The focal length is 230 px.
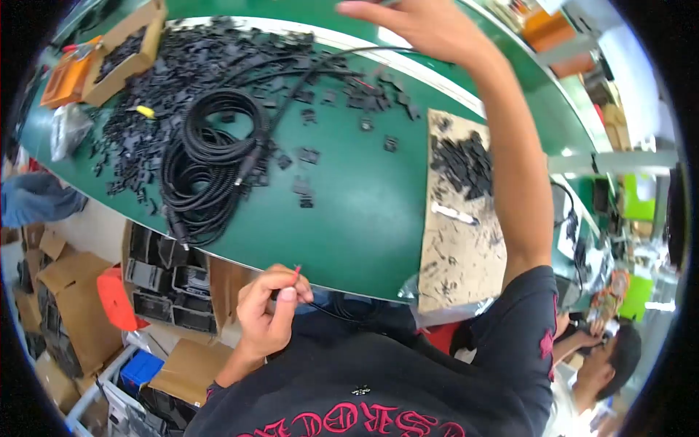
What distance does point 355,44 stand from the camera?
319 mm

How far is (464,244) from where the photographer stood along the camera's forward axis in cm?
38.5

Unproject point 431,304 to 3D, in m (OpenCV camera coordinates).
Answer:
(0.164, 0.160, 0.378)

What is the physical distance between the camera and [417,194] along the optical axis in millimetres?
361

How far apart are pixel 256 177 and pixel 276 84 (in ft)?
0.512

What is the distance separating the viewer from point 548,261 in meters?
0.187

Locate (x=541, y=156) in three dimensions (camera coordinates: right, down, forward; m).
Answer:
(0.203, -0.064, 0.157)

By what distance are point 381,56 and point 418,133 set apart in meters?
0.166

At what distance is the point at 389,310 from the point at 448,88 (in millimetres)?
478

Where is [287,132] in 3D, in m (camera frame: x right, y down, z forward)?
(-0.086, -0.131, 0.317)

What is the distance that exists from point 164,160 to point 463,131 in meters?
0.516

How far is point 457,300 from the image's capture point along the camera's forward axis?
393 millimetres

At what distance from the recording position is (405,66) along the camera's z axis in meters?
0.340

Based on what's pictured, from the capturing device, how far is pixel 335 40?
1.019 feet

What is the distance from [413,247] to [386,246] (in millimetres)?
51

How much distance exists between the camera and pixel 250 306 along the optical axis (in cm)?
20.0

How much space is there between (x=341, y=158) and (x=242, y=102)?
18.6cm

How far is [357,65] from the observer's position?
12.16 inches
